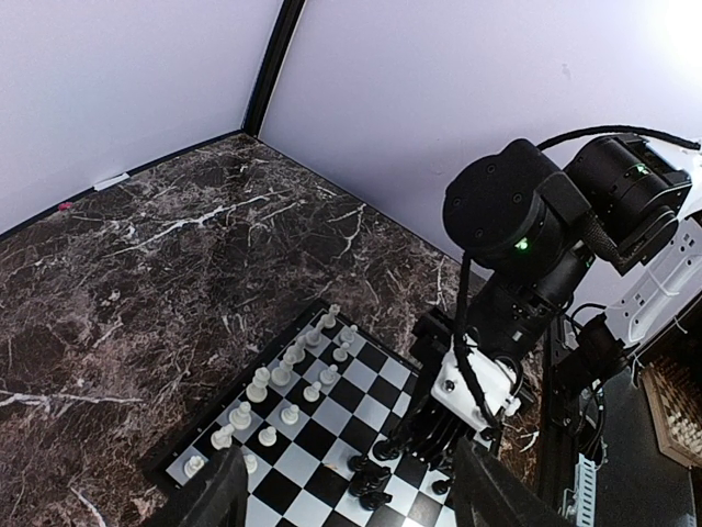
[request] Can you tell how far the surface at (406, 354) is from the camera? Tell me briefly.
[reply] About 462 millimetres.
[request] Ranking the surface at (598, 182) and the surface at (598, 310) by distance from the camera, which comes out farther? Answer in a sentence.
[reply] It would be the surface at (598, 310).
[request] What's the camera depth reading for the surface at (619, 333)? Answer in a sentence.
[reply] It's roughly 412 millimetres from the lens.
[request] Estimate depth: the surface at (657, 177). Tell me briefly.
[reply] 179 millimetres from the camera.
[request] Is it the case that the surface at (36, 315) is closer to the camera than the surface at (645, 404)? Return a boolean.
[reply] True
